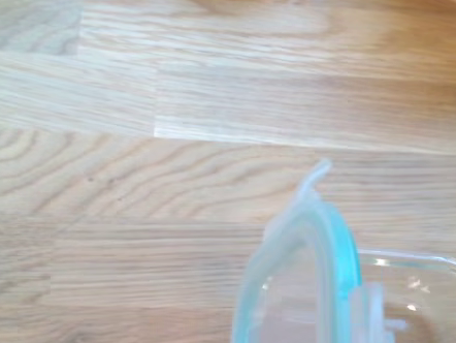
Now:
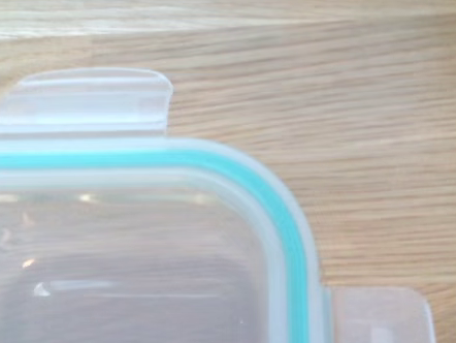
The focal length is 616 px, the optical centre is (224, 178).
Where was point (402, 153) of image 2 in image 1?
out of view
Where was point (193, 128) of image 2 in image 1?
[383, 214]
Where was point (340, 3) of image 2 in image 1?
out of view
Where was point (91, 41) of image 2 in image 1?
[314, 151]
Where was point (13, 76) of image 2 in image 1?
[265, 169]
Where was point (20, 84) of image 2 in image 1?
[269, 174]
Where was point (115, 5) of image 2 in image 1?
[328, 129]
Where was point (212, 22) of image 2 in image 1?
[390, 147]
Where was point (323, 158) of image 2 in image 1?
out of view
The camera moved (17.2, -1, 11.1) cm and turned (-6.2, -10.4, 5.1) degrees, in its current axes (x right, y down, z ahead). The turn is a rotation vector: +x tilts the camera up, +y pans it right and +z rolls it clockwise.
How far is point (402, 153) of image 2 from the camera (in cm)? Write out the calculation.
In image 1: out of view, so can't triangulate
Depth by eye ≈ 22.7 cm
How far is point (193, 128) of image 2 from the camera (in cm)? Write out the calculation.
In image 1: (383, 214)
Lens distortion: small
Without the rotation = (383, 214) rotated by (6.2, 10.4, -5.1) degrees = (509, 127)
Shift in x = 509 − 193 = 316 px
Pixels from centre = 509 − 224 = 285 px
Depth = (focal length × move right − pixels from centre × move ahead) ÷ shift = (616 × 17.2 − 285 × 11.1) ÷ 316 = (10595.2 − 3163.5) ÷ 316 = 7431.7 ÷ 316 = 23.5 cm
